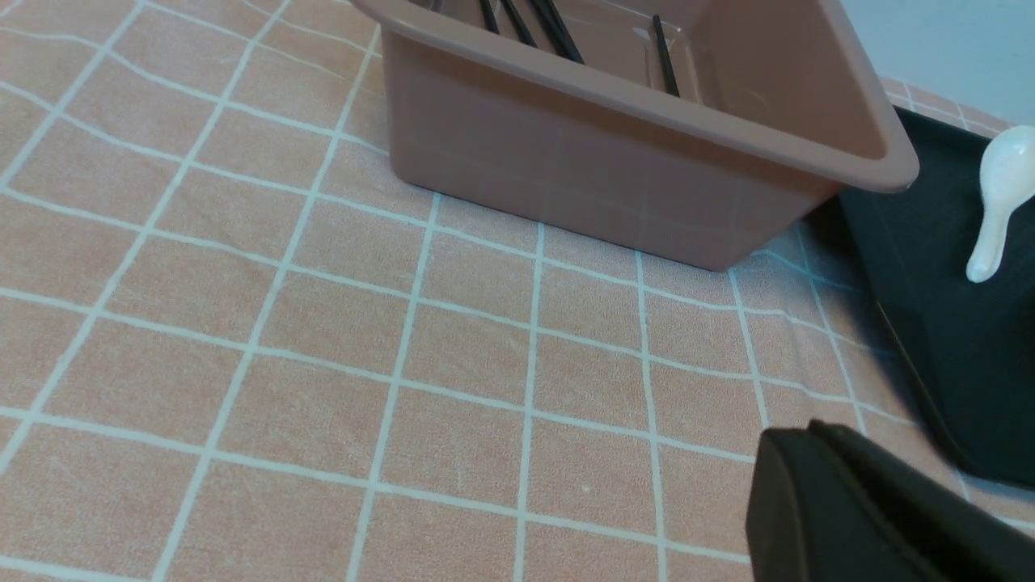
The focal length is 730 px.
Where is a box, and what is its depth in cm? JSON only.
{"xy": [615, 177], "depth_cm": 28.6}
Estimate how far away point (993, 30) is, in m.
0.527
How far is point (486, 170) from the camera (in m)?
0.293
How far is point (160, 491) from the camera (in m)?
0.197
